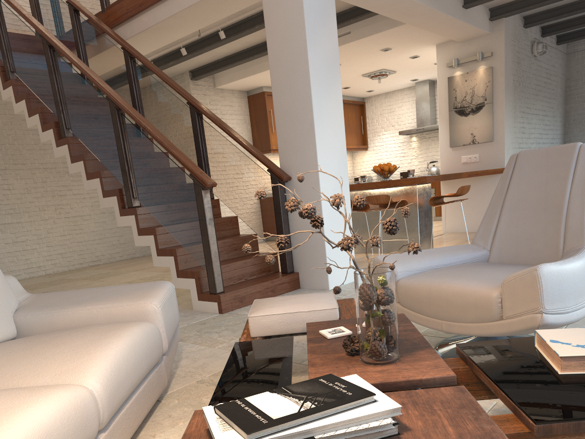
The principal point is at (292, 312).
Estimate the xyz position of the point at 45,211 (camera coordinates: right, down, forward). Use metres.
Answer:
(-4.08, -1.68, 8.25)

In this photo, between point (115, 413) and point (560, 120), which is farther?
point (560, 120)

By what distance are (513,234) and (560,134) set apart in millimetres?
8162

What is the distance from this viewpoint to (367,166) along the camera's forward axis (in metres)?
11.8

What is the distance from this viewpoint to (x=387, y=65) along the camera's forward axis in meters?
8.46

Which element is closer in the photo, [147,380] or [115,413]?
[115,413]

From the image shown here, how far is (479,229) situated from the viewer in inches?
113

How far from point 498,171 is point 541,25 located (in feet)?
9.46

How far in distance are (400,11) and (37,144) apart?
5921 millimetres

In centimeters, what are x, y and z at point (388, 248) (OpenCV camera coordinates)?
(125, -83, 645)

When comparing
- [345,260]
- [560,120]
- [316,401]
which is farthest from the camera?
[560,120]

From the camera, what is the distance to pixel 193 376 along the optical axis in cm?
269

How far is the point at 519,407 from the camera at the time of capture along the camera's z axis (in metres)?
1.22

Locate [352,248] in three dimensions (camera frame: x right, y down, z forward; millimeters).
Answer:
(171, -181, 1423)

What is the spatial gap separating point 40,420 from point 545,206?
248cm

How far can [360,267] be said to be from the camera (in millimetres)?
5651

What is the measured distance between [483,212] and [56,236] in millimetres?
6954

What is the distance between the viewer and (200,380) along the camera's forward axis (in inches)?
103

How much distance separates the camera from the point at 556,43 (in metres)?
8.66

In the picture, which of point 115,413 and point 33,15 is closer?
point 115,413

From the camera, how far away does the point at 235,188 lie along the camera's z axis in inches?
195

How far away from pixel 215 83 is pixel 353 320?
8.01 m

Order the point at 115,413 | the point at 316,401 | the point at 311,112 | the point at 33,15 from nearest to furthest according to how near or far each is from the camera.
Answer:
the point at 316,401
the point at 115,413
the point at 311,112
the point at 33,15
